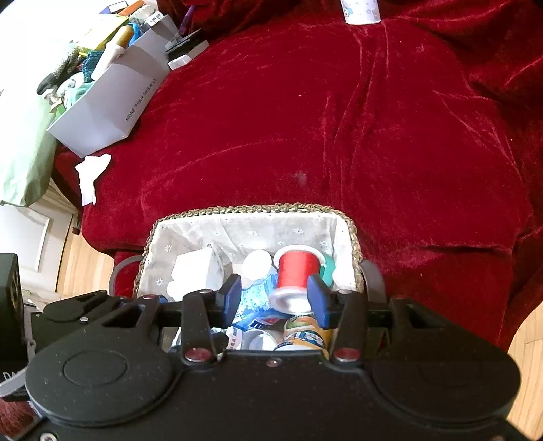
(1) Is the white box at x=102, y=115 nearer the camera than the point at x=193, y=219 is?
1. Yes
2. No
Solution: 2
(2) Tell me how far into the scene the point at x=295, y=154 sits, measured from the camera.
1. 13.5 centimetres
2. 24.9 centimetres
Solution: 2
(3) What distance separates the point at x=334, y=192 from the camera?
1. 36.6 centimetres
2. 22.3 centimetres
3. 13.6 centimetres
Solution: 2
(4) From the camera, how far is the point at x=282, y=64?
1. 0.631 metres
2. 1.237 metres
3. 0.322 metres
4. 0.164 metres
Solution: 3
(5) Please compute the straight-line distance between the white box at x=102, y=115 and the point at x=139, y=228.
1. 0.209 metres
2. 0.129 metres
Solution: 1
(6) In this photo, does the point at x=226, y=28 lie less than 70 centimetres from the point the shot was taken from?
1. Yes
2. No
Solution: 1
